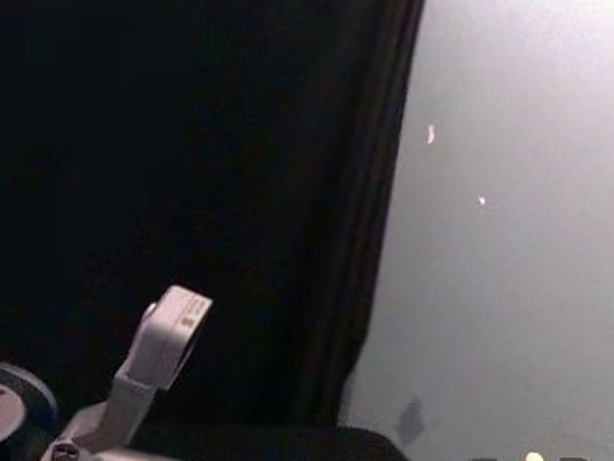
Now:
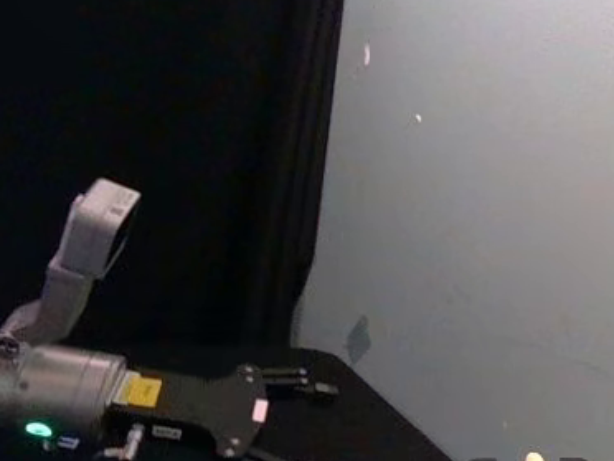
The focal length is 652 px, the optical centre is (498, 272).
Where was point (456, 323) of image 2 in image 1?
[515, 416]
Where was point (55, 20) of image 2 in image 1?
[137, 102]
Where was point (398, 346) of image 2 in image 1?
[452, 434]
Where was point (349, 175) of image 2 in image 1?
[407, 254]
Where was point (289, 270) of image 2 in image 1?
[343, 345]
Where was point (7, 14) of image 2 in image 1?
[95, 97]
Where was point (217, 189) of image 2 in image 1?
[277, 263]
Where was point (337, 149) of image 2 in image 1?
[396, 227]
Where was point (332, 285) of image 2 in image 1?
[385, 363]
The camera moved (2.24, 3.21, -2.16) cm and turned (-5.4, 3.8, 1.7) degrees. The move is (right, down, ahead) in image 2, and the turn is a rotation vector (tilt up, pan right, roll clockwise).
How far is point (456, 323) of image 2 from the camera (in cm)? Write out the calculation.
Match in image 1: (515, 416)
Lens distortion: small
Corrected for the turn = (515, 416) rotated by (5.4, -3.8, -1.7) degrees = (475, 353)
Parallax in y = 353 - 323 = 30 px
Pixels from centre = 353 - 272 = 81 px
Depth = (focal length * move down - pixels from centre * move ahead) / parallax = (652 * 3.21 - 81 * (-2.16)) / 30 = (2092.92 - (-174.96)) / 30 = 2267.88 / 30 = 75.6 cm
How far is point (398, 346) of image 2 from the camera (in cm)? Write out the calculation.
Match in image 1: (452, 434)
Lens distortion: small
Corrected for the turn = (452, 434) rotated by (5.4, -3.8, -1.7) degrees = (413, 373)
Parallax in y = 373 - 346 = 27 px
Pixels from centre = 373 - 272 = 101 px
Depth = (focal length * move down - pixels from centre * move ahead) / parallax = (652 * 3.21 - 101 * (-2.16)) / 27 = (2092.92 - (-218.16)) / 27 = 2311.08 / 27 = 85.6 cm
